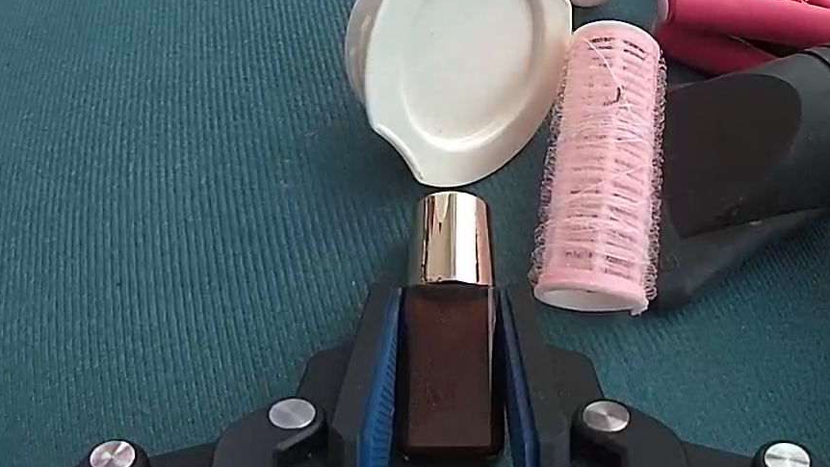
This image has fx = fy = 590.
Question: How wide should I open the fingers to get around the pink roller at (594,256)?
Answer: 1.1 inches

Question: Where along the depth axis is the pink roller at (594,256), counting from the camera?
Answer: 4.8 inches

